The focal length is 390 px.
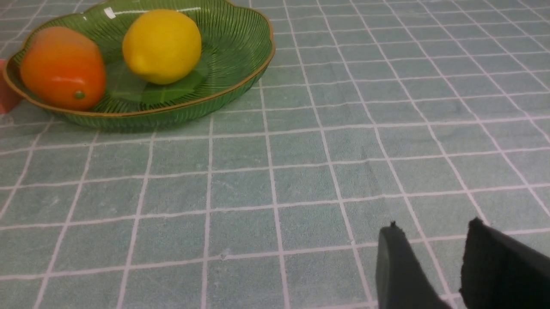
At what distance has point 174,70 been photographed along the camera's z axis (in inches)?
14.58

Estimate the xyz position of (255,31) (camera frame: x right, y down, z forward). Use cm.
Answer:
(-3.1, -14.6, 43.8)

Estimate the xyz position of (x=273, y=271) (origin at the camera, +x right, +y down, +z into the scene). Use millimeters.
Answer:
(-6, 68, 242)

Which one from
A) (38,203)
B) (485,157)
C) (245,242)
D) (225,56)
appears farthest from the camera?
(225,56)

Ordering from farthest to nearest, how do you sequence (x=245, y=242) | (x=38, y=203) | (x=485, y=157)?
1. (x=485, y=157)
2. (x=38, y=203)
3. (x=245, y=242)

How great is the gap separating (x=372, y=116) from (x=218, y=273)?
0.673 feet

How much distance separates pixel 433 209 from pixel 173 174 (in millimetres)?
196

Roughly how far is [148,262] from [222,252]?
0.05 meters

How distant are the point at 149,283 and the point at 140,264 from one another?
1.6 centimetres

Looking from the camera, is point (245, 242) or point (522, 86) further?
point (522, 86)

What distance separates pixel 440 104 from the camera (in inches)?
14.74

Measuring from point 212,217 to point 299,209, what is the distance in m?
0.06

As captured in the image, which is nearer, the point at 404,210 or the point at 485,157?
the point at 404,210

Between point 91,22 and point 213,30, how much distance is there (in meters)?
0.13

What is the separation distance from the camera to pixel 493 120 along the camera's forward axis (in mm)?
355

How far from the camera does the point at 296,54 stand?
45.1 centimetres

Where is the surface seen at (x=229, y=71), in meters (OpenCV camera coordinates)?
(-0.058, -0.097, 0.420)

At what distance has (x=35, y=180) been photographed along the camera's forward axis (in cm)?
30.0

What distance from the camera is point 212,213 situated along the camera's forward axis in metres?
0.28

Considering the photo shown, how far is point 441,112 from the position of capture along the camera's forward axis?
365 mm

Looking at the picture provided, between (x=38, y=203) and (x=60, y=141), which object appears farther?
(x=60, y=141)

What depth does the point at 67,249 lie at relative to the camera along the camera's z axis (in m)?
0.26

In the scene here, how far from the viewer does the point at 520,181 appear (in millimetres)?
299
